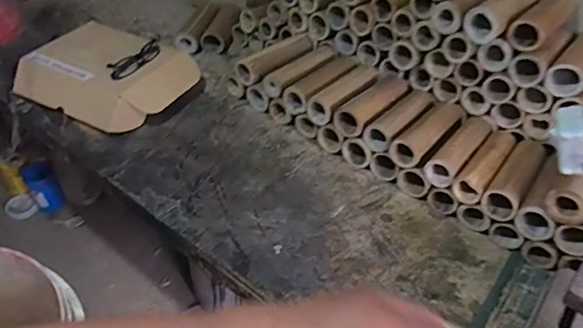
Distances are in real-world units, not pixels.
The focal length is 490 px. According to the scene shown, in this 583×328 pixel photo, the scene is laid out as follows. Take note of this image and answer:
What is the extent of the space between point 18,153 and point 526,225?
1321 mm

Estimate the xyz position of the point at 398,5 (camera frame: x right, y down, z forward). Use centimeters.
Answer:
(19.7, -29.2, 90.0)

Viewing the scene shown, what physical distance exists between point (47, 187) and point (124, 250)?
0.308 metres

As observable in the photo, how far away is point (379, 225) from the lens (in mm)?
792

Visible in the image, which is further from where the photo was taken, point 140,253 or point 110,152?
point 140,253

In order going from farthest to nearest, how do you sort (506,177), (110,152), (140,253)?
1. (140,253)
2. (110,152)
3. (506,177)

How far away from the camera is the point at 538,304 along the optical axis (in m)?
0.681

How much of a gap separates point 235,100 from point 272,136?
14.2cm

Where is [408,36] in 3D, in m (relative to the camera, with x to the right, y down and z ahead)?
(0.220, -0.239, 0.916)

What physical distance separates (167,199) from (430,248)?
17.03 inches

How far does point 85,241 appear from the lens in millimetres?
1429

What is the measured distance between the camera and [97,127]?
36.17 inches

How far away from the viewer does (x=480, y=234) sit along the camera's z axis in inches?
31.28

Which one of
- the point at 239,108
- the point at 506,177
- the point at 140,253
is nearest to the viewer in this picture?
the point at 506,177

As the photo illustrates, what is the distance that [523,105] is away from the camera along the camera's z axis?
2.734 ft

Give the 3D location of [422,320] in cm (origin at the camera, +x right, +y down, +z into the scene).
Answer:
(9.3, 11.2, 34.9)

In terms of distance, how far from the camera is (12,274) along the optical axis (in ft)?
2.575

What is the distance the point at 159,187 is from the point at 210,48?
45.5 cm

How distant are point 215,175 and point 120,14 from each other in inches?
26.79

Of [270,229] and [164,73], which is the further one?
[164,73]

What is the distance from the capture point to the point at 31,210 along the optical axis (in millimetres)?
1462

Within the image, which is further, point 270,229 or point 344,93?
point 344,93

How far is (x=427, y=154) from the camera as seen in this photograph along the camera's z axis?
2.644 ft
